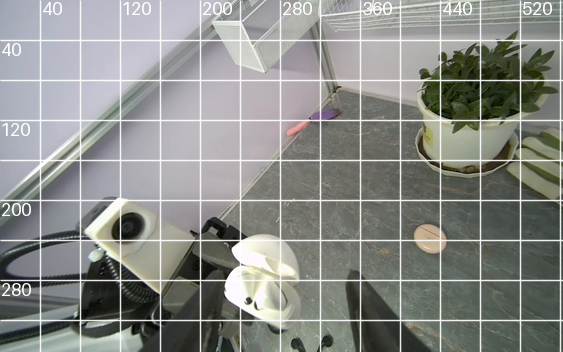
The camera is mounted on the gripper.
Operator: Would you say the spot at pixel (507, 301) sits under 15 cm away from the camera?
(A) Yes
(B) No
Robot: (B)
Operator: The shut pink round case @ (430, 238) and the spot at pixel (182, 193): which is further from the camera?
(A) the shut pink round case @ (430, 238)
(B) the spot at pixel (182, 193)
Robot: (B)
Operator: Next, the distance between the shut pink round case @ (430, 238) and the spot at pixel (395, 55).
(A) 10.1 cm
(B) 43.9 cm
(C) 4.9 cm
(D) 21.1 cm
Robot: (B)
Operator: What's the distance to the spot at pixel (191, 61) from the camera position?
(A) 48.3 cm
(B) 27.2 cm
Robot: (A)
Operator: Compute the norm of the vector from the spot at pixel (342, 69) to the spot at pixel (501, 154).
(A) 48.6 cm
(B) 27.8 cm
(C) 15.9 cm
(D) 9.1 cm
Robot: (A)
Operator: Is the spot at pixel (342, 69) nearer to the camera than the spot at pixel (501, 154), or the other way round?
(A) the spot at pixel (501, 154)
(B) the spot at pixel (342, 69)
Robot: (A)
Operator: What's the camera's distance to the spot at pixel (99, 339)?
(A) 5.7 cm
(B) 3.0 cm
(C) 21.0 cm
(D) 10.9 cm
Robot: (C)
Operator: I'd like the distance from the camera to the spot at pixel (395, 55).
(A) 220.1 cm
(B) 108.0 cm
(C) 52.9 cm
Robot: (C)
